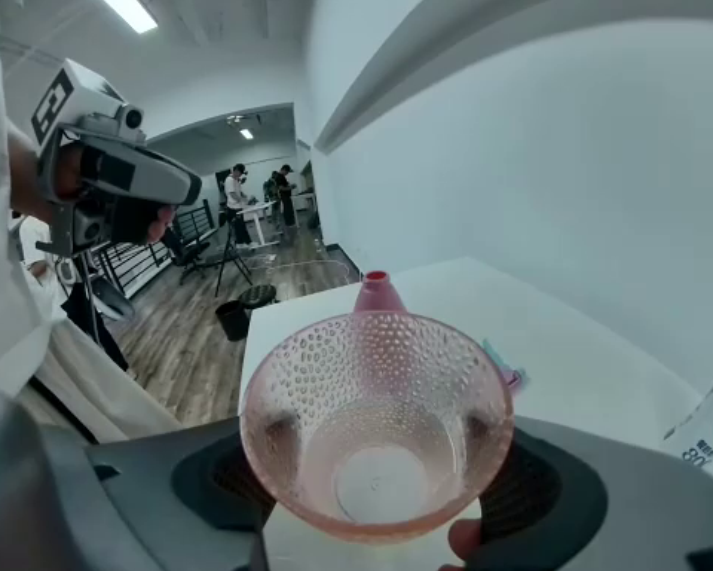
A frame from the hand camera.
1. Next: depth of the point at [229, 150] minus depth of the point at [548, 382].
398 centimetres
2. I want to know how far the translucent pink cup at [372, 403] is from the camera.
9 centimetres
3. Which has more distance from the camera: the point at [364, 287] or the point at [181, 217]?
the point at [181, 217]
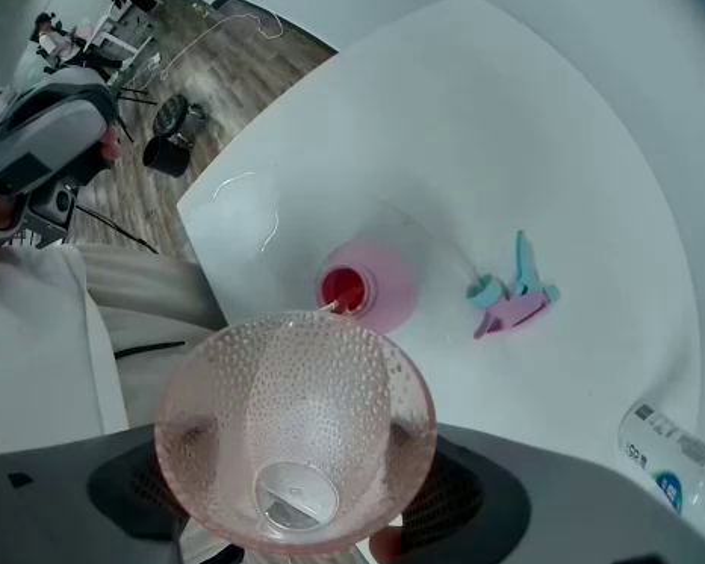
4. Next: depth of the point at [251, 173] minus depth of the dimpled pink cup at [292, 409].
21 centimetres
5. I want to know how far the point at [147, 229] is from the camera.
137 centimetres
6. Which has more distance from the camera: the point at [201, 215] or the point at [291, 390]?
the point at [201, 215]
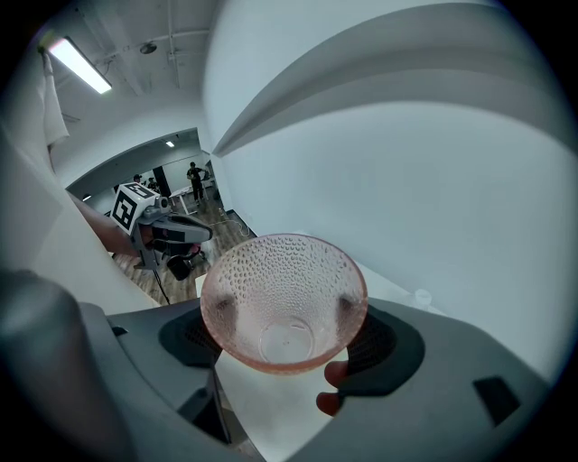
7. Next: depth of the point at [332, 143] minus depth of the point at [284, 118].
-16 centimetres
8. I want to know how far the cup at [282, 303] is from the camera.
8 centimetres
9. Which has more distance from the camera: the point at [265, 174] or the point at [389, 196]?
the point at [265, 174]
